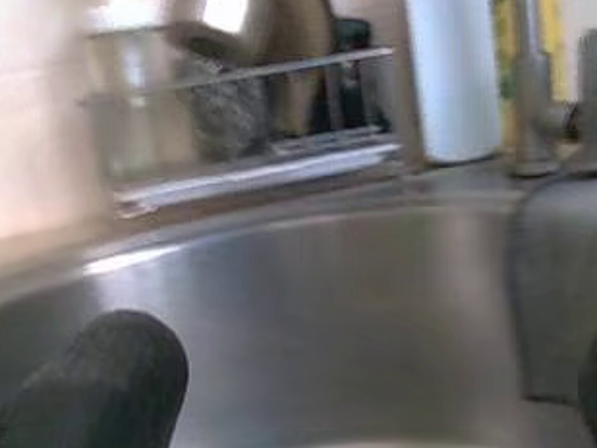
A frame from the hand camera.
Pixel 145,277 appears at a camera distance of 462 millimeters.
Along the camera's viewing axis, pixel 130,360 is 86 millimeters out.
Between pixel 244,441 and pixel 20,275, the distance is 162 millimeters.
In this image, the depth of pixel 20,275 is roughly 446 millimeters.
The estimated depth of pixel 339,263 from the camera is 478 millimeters.
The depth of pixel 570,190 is 416 millimeters.
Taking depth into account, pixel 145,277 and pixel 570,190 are 245 millimeters apart.
